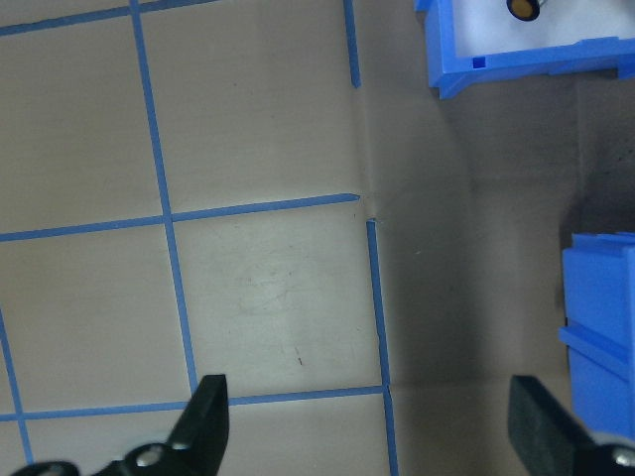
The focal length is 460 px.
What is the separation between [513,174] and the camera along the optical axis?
0.515 m

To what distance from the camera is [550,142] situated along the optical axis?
507 mm

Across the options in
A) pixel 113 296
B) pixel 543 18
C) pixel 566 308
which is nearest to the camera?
pixel 543 18

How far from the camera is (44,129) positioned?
1.794 ft

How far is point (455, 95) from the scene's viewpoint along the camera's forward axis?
507mm

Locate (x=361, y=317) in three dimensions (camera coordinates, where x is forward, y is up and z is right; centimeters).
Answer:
(55.1, -9.5, 4.8)

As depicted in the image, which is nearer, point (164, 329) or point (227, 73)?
point (227, 73)

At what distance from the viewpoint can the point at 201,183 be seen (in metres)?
0.542

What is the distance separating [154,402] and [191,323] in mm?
118

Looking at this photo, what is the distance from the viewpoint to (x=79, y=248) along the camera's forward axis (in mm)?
564

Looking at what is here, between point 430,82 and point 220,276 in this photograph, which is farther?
point 220,276

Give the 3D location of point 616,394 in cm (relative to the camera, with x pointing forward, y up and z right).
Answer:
(41.7, -14.2, 26.9)

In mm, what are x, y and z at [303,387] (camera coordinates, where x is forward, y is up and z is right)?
(569, -185, -23)

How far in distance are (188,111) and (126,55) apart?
0.095 metres

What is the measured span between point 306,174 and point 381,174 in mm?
87

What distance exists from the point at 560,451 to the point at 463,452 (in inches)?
20.42

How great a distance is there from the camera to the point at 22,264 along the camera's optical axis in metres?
0.573

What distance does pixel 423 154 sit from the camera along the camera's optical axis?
1.702ft

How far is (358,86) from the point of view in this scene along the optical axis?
1.686 feet

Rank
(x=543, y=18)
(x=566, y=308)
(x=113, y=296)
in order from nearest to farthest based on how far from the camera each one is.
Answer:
(x=543, y=18)
(x=566, y=308)
(x=113, y=296)

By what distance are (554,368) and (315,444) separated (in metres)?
0.305

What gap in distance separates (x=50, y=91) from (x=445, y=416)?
614 mm
